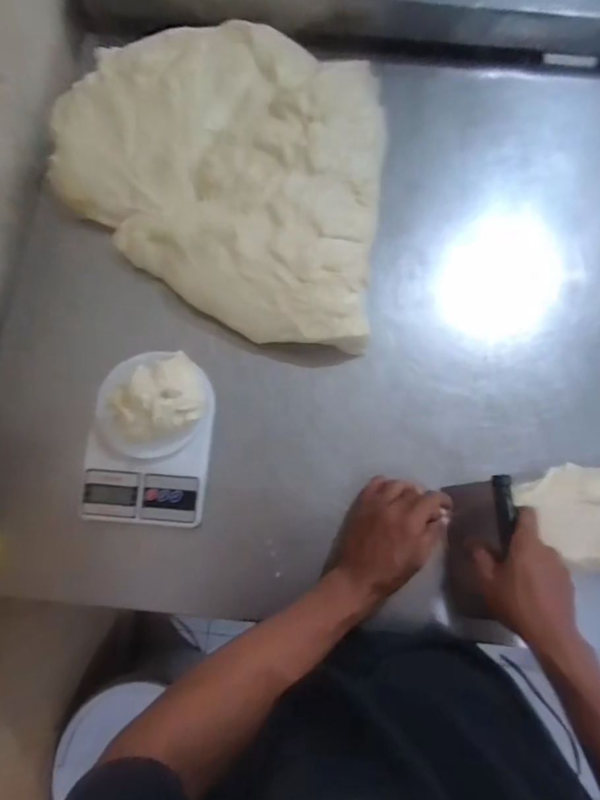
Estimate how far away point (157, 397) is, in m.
0.524
